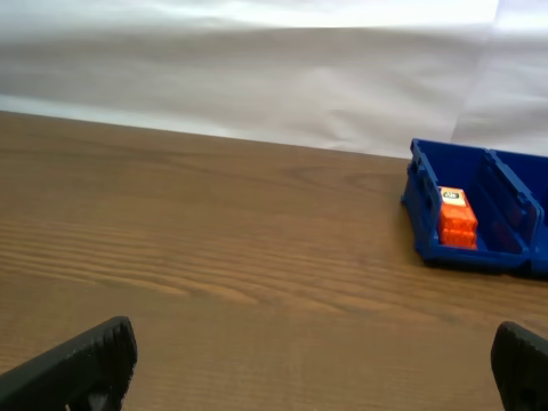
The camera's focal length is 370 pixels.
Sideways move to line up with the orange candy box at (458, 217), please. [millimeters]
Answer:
Right 144 millimeters
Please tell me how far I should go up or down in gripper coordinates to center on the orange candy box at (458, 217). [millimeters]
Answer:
Down 113 millimeters
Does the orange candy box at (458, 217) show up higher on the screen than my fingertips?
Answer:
Yes
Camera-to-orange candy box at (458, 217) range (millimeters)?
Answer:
395 millimeters
